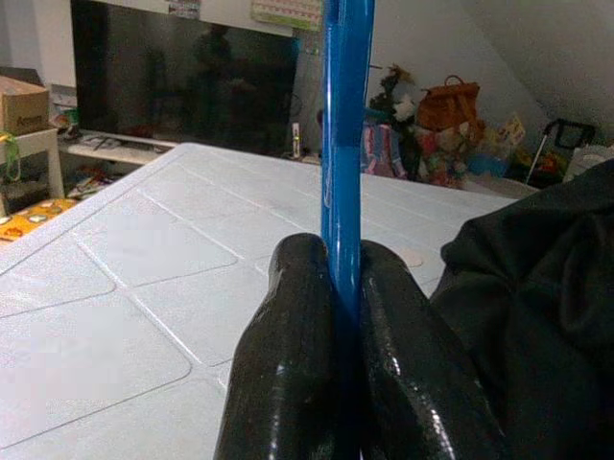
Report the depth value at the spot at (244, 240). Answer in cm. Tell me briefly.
The depth of the spot at (244, 240) is 44.5 cm.
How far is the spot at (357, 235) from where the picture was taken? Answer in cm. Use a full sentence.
The camera is separated from the spot at (357, 235) by 8.0 cm.
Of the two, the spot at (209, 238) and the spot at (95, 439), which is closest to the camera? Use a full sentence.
Between the spot at (209, 238) and the spot at (95, 439), the one that comes first in depth is the spot at (95, 439).
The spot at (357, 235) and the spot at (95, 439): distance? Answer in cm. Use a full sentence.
The distance of the spot at (357, 235) from the spot at (95, 439) is about 20.3 cm.
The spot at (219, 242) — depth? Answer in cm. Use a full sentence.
The spot at (219, 242) has a depth from the camera of 42.7 cm.
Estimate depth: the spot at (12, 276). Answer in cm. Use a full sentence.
Looking through the camera, the spot at (12, 276) is about 31.4 cm away.
